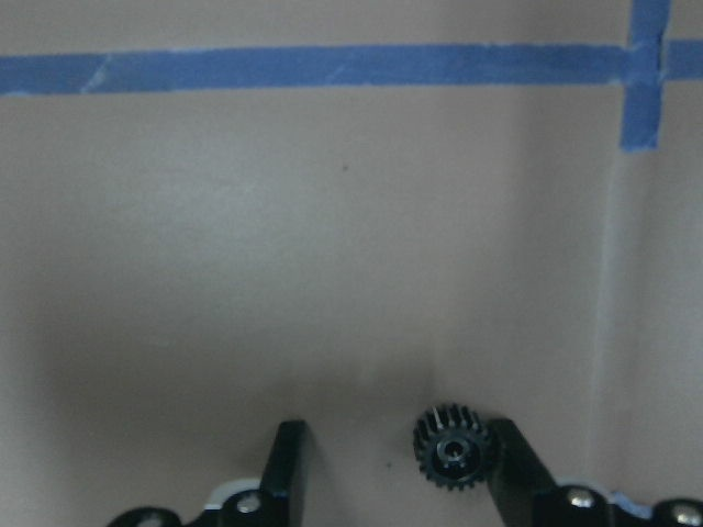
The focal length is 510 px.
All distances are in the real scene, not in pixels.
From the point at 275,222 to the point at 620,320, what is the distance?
100 millimetres

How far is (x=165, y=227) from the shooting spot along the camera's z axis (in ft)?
0.46

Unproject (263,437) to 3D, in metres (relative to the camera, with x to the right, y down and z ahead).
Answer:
(-0.027, 0.051, 0.152)

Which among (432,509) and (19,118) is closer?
(19,118)

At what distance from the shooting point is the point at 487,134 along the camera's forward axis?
0.439 feet

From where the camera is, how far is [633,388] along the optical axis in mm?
147

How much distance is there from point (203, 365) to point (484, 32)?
118 millimetres

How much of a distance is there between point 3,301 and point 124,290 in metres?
0.04

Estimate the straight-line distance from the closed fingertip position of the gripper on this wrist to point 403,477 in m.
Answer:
0.009

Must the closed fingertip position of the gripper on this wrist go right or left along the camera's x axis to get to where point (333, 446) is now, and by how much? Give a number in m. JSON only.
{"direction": "left", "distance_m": 0.019}

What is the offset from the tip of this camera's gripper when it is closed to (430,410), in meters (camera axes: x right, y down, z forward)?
(0.010, -0.015, -0.011)

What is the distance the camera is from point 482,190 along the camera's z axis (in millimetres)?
137

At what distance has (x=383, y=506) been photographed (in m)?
0.16

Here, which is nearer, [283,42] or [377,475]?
[283,42]

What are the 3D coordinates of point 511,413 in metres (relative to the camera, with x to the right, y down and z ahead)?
(0.046, 0.043, 0.149)

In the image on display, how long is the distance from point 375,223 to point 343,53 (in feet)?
0.15

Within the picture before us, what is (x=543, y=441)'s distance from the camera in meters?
0.15

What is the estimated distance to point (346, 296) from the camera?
14.3 cm

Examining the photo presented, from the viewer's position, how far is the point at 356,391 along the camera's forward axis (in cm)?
14.9

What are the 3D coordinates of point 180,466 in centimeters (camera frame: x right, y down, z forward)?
(-5.3, 6.1, 15.4)

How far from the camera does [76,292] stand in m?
0.14

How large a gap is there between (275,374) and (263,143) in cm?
6.6

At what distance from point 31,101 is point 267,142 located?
6.3 centimetres
